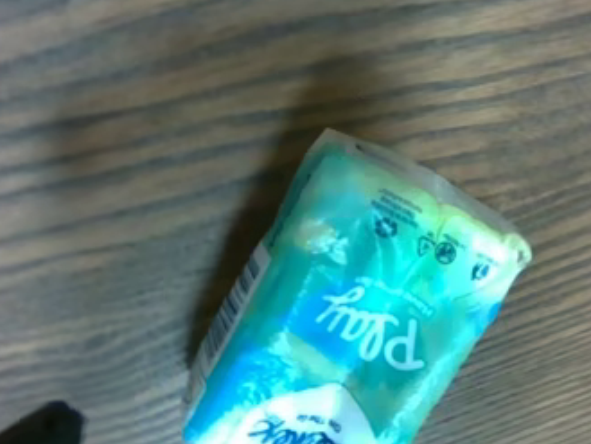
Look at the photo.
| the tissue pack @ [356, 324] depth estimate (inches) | 4.4 |
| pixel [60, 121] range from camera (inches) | 5.1 |
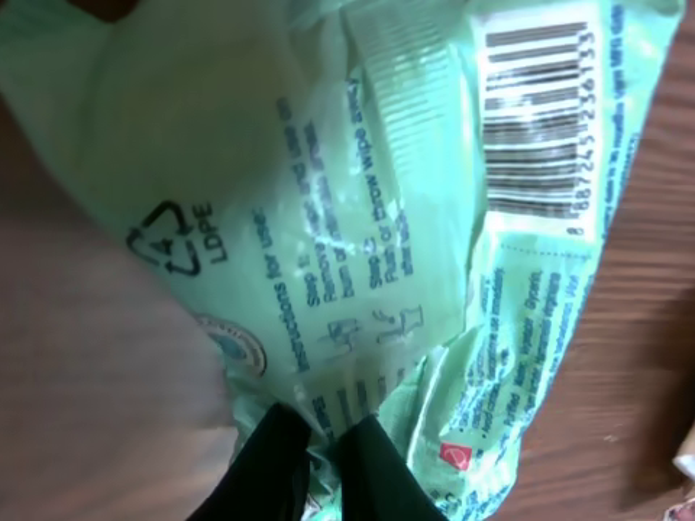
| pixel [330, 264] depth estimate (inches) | 3.0 |
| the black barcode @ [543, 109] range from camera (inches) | 3.4 |
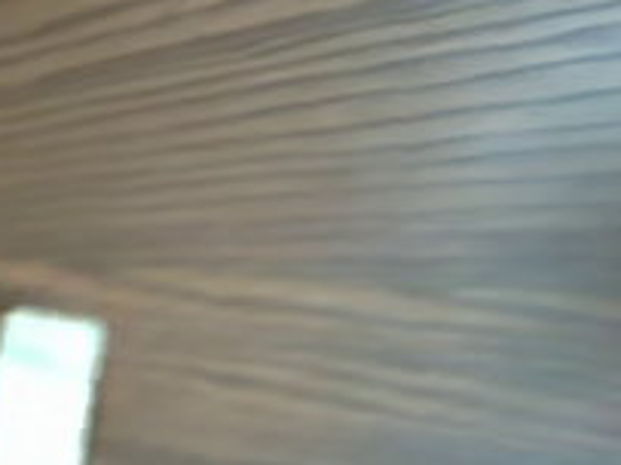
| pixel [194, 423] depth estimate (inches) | 15.4 |
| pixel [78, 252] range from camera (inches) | 15.9 |
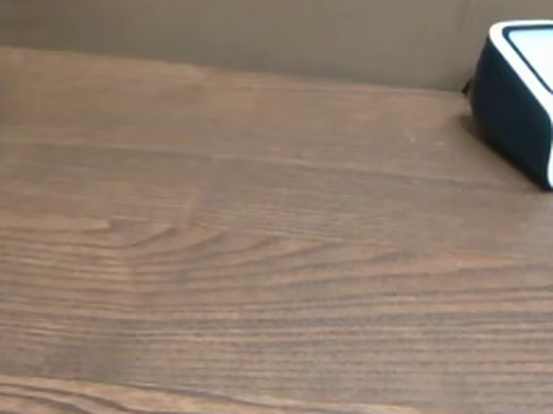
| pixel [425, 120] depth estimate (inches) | 22.2 |
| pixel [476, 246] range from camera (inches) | 16.6 |
